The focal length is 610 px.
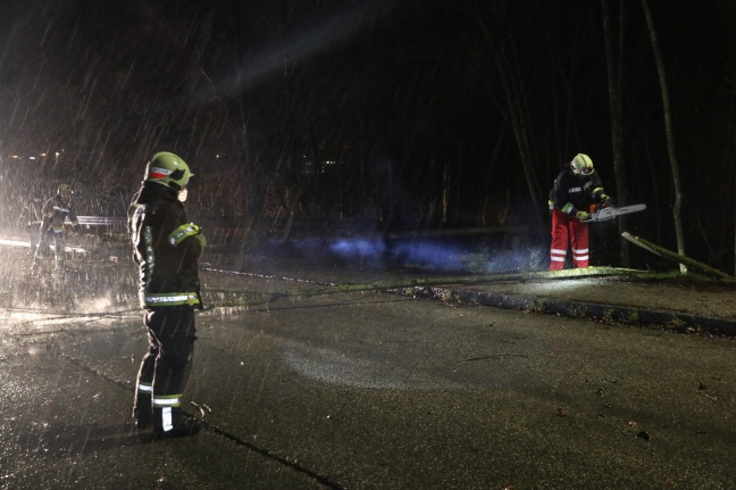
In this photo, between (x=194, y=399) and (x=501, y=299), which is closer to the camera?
(x=194, y=399)

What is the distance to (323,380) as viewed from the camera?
5172 mm

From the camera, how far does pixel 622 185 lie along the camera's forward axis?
14.5 m

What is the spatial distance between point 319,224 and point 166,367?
47.8ft

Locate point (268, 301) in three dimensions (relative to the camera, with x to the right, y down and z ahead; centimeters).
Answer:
(-146, 83, 899)

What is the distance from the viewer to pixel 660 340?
20.4ft

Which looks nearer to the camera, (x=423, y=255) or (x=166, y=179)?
(x=166, y=179)

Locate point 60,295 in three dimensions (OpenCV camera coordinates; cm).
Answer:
(-508, 83, 1012)

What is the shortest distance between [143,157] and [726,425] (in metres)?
30.8

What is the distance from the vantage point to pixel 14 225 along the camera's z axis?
32844 millimetres

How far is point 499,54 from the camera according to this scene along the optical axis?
18969 millimetres

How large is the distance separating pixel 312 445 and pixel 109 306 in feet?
20.2

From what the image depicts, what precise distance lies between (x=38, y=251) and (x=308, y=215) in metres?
9.50

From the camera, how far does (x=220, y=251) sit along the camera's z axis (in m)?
17.0

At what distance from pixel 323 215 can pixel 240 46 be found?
681cm

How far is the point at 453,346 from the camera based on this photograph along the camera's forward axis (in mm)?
6172

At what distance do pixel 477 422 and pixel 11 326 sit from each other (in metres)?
6.17

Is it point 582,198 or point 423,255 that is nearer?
point 582,198

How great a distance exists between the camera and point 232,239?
19.9 meters

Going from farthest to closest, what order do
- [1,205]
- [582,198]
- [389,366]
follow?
1. [1,205]
2. [582,198]
3. [389,366]

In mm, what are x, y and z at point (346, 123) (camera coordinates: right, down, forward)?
(-757, -4376, 22047)

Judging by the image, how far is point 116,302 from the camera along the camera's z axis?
923cm

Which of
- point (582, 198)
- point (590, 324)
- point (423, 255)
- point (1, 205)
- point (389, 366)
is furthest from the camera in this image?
point (1, 205)
